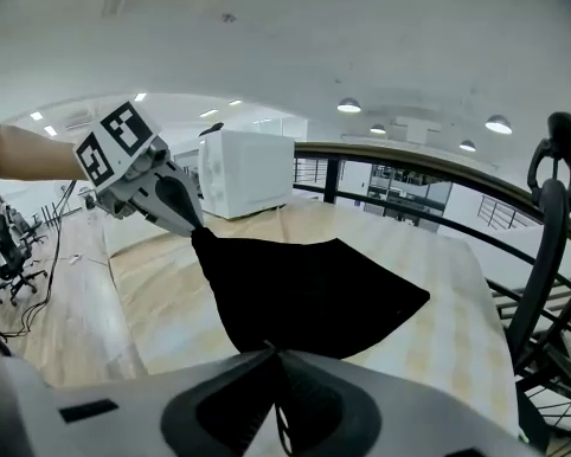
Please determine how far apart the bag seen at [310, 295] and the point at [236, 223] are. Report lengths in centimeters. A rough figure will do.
34 centimeters
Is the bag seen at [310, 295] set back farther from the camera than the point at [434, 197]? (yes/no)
no
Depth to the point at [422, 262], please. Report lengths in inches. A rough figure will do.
14 inches
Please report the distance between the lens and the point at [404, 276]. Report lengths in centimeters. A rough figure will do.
29 centimeters
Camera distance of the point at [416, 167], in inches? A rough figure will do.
25 inches
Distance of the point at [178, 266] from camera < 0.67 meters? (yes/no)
yes
